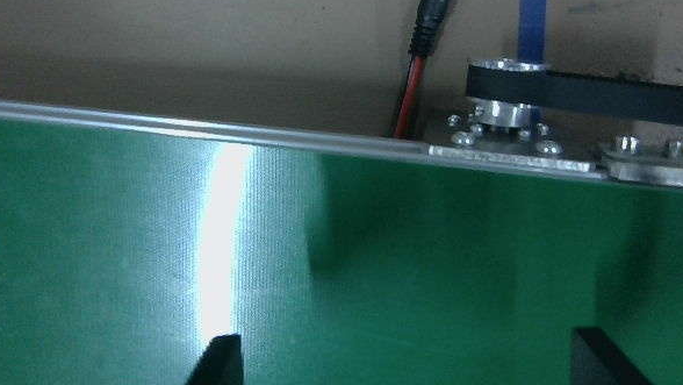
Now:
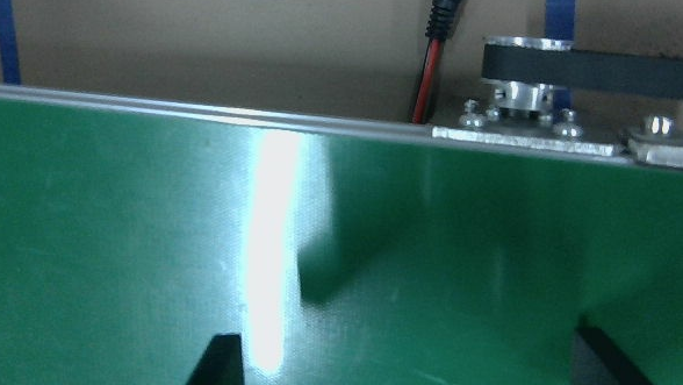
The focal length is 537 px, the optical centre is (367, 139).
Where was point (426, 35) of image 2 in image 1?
[409, 52]
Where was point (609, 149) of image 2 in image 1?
[586, 166]
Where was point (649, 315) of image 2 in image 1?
[618, 310]
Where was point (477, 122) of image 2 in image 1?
[468, 141]
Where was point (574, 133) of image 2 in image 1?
[554, 150]
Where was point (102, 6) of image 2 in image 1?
[82, 16]
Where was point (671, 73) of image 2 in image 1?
[637, 97]
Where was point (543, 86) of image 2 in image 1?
[522, 106]
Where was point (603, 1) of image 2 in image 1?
[570, 24]
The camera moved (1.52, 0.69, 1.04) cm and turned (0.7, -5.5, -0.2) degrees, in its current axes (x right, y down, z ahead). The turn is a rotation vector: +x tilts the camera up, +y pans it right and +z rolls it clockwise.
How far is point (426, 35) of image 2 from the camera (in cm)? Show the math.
Same point in image 1: (409, 52)
Lens distortion: small
Corrected for the turn = (409, 52) rotated by (-0.7, 5.5, 0.2) degrees = (462, 58)
Shift in x = 462 − 426 = 36 px
Pixels from centre = 462 − 367 = 95 px
Depth = (focal length × move right − pixels from centre × move ahead) / shift = (537 × 1.52 − 95 × 1.04) / 36 = (816.24 − 98.8) / 36 = 717.44 / 36 = 19.9 cm
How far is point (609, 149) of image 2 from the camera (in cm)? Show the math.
Same point in image 1: (586, 166)
Lens distortion: small
Corrected for the turn = (586, 166) rotated by (-0.7, 5.5, 0.2) degrees = (649, 175)
Shift in x = 649 − 609 = 40 px
Pixels from centre = 649 − 367 = 282 px
Depth = (focal length × move right − pixels from centre × move ahead) / shift = (537 × 1.52 − 282 × 1.04) / 40 = (816.24 − 293.28) / 40 = 522.96 / 40 = 13.1 cm
